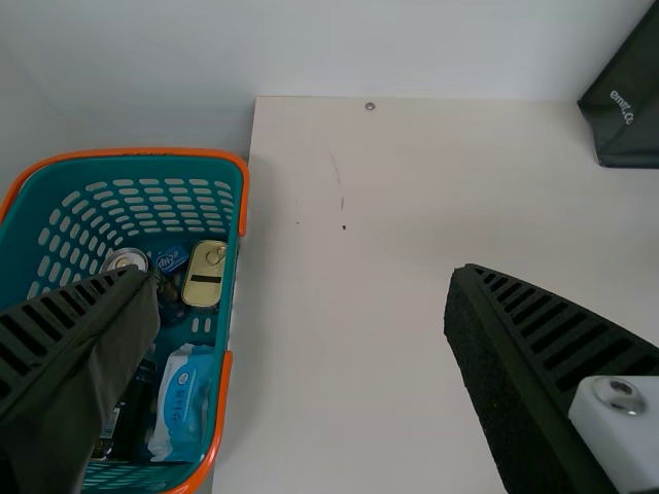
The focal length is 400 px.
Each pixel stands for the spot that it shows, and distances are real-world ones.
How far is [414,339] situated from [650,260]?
0.31 meters

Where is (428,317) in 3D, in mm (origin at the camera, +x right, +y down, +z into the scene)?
(112, 87, 452)

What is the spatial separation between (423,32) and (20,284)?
562 mm

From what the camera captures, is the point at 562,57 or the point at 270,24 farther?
the point at 562,57

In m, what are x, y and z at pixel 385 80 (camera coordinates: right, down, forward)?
(0.080, -0.230, 0.576)

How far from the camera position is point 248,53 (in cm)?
53.1

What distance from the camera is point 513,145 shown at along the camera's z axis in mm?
566

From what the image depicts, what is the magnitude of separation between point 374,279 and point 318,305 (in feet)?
0.24

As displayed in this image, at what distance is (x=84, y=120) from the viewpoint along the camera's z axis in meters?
0.63

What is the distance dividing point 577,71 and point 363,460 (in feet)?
1.91

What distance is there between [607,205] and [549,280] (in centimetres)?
14.8

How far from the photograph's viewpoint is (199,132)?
25.74 inches

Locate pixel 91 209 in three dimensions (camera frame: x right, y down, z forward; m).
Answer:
(-0.326, -0.043, 0.546)

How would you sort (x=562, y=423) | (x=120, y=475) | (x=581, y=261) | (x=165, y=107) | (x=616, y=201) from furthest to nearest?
(x=165, y=107) > (x=616, y=201) > (x=581, y=261) > (x=120, y=475) > (x=562, y=423)

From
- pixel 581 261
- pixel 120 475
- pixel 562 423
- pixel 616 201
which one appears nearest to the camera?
pixel 562 423

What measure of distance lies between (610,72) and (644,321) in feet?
1.10

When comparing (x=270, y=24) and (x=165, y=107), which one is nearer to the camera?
(x=270, y=24)

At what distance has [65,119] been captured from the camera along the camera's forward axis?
62.0cm

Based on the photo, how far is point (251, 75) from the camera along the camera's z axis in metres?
0.56

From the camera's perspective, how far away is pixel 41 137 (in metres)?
0.58

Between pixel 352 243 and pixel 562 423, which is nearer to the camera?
pixel 562 423

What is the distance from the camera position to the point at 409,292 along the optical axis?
465 millimetres

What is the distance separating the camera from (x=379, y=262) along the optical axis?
482 millimetres
